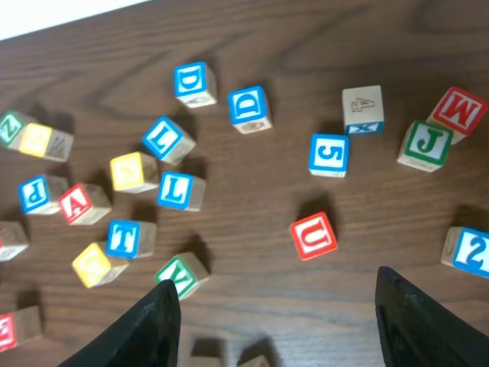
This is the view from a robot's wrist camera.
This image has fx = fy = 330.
Seen from the wrist camera, if the yellow block at (x=37, y=136) were carried over to a box held by the gripper, which way would the yellow block at (x=37, y=136) move, left or right?
right

If the green block at (x=430, y=137) were knocked directly away from the yellow block at (x=37, y=136), would it slide toward the right or left edge of the picture?
right

